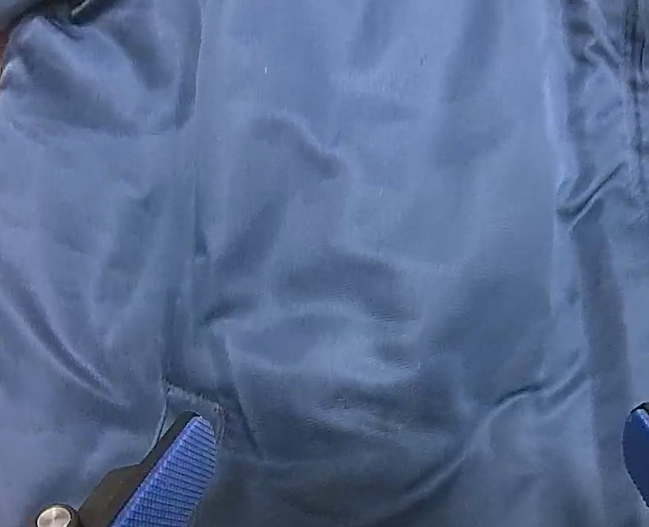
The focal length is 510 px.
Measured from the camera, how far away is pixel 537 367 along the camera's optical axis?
0.550 ft

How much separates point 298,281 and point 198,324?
0.039 meters

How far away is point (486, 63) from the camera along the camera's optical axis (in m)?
0.187

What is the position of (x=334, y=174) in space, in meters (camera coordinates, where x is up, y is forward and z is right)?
(0.032, 0.182, 0.003)

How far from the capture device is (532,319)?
171mm

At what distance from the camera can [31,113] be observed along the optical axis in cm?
19.3

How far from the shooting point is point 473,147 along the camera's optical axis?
0.182m

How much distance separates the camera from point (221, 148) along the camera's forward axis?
0.610ft

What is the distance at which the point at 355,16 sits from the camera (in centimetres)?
19.2

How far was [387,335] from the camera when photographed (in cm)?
17.1

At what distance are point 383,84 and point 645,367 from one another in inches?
5.90

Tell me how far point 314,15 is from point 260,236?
0.094 meters

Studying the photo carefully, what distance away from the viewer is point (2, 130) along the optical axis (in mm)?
193

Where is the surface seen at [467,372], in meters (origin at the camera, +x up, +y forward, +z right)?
(-0.038, 0.168, 0.049)

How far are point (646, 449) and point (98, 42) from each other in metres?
0.243

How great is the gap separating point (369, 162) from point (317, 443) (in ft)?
0.332

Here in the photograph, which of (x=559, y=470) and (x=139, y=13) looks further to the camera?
(x=139, y=13)

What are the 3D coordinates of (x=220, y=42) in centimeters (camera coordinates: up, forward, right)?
(8.9, 19.2, -4.5)

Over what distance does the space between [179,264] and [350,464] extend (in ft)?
0.302
